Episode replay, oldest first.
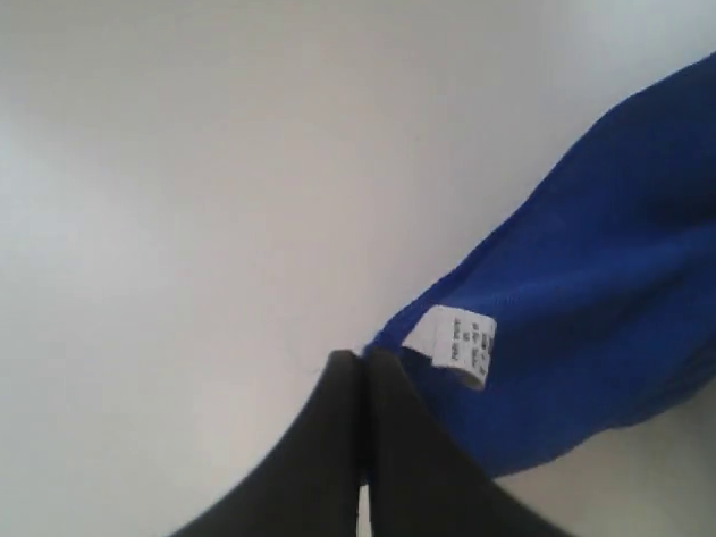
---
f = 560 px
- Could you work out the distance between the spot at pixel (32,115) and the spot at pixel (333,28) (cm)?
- 30 centimeters
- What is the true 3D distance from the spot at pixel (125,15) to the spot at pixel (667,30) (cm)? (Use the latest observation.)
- 51 centimeters
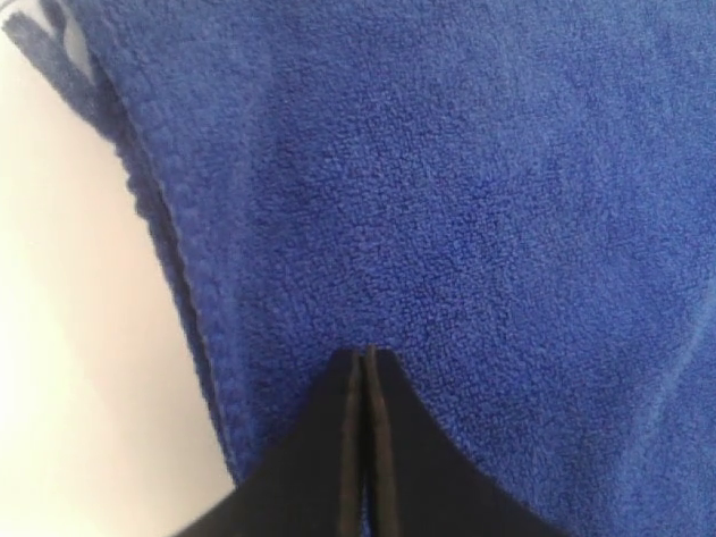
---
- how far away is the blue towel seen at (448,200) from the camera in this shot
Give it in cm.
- 13 centimeters
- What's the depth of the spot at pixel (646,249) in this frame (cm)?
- 15 centimeters
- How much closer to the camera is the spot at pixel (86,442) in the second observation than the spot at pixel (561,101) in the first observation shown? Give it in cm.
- 35 centimeters
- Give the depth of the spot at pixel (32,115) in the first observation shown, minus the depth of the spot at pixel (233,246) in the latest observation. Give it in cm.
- 42 centimeters
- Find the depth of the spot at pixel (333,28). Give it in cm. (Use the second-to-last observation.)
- 52 centimeters
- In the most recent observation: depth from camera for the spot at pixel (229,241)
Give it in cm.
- 11 centimeters
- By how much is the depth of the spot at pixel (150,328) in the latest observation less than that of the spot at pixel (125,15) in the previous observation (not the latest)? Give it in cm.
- 44 centimeters
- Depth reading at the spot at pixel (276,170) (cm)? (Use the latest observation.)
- 12 centimeters
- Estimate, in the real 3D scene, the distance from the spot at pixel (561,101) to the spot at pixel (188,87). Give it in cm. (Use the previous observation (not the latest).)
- 34 centimeters
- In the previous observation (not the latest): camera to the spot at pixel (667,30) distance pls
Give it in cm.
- 47 centimeters
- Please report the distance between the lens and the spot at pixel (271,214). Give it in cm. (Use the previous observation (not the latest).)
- 47 centimeters
